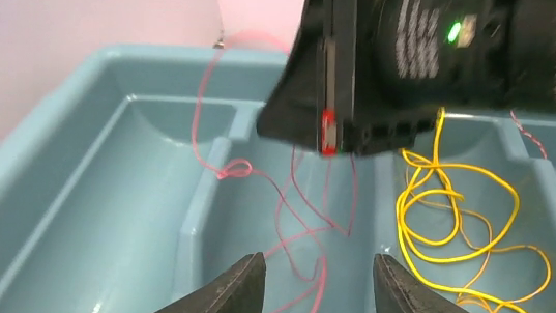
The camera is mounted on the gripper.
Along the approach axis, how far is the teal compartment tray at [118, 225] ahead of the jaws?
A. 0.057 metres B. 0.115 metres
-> B
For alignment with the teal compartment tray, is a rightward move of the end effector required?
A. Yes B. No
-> B
